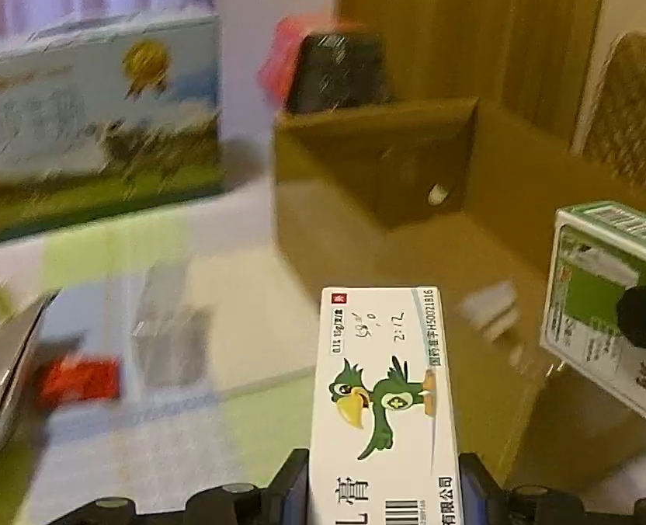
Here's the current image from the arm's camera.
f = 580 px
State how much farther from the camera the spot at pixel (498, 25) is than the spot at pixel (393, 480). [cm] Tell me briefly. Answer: About 70.2cm further away.
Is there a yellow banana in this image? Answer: No
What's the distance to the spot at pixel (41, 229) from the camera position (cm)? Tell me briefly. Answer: Somewhere near 56.4cm.
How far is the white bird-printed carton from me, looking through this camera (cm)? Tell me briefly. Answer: Somewhere near 14.5cm.
